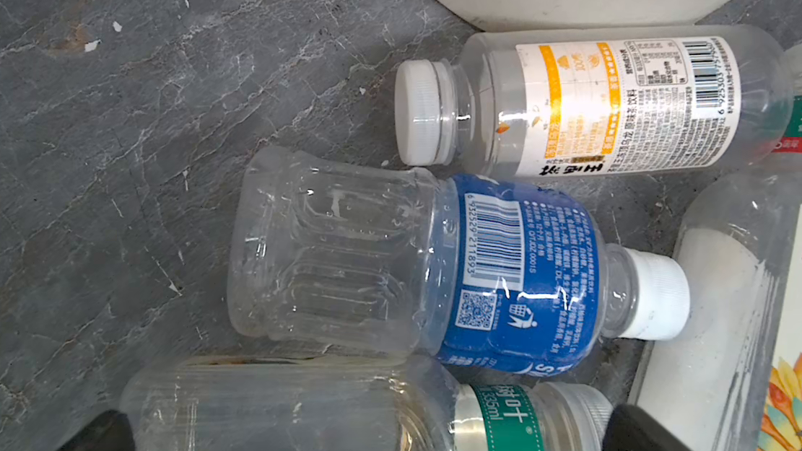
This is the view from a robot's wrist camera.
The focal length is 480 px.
Prompt: Looking at the front of a transparency of this image, is the orange-label bottle located at (593, 102) on the right or left of the sunflower-label bottle located at (788, 356)?
Response: Left

Prompt: In 'from the camera, the blue-label bottle located at (465, 273) is on the ___ of the orange-label bottle located at (593, 102)', which option is incorrect, right or left?
Response: Right

Prompt: Shifting my gaze from the blue-label bottle located at (465, 273) to the sunflower-label bottle located at (788, 356) in this shot, do my eyes move right or left?
Response: Right

Prompt: If you convert top-origin pixel y to y-up coordinates using y' = height - y, which has the smaller y', the blue-label bottle located at (465, 273) or the orange-label bottle located at (593, 102)?
Response: The blue-label bottle

